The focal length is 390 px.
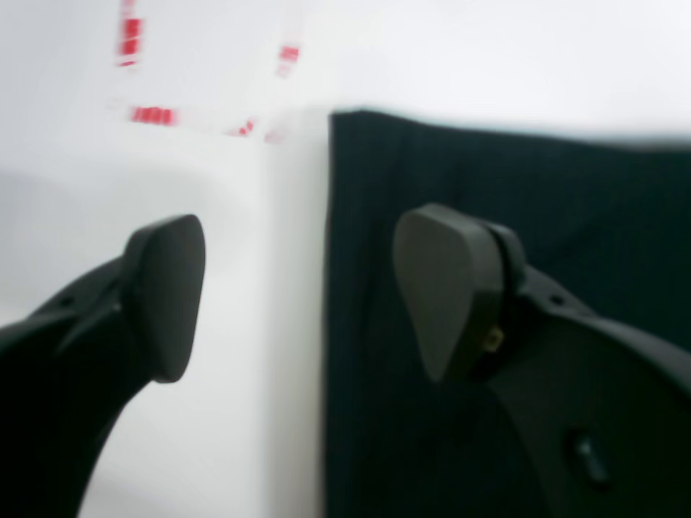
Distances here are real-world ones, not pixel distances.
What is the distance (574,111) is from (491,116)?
0.04 m

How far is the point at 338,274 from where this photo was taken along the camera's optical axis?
0.572ft

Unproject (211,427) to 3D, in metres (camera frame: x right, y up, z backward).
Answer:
(-0.061, -0.077, -0.174)

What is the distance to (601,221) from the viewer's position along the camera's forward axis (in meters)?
0.18

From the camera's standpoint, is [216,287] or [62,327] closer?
[62,327]

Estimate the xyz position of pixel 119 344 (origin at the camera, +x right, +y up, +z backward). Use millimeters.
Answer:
(-43, -17, -72)

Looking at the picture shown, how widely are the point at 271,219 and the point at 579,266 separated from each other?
139 millimetres

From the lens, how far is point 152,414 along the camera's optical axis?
0.565ft

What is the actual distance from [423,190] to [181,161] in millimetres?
111

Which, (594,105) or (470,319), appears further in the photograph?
(594,105)

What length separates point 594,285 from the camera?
0.18 metres

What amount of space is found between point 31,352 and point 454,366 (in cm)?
7.6

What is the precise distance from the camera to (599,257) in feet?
0.59

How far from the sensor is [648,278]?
0.18 metres

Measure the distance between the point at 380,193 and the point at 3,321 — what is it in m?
0.18

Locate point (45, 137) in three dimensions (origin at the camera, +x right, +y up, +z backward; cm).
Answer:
(-14.0, 5.7, -17.3)

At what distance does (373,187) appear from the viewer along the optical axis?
0.578 ft

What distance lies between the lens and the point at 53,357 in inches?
2.38

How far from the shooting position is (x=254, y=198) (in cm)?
17.6

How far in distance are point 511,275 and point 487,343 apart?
1.5 centimetres
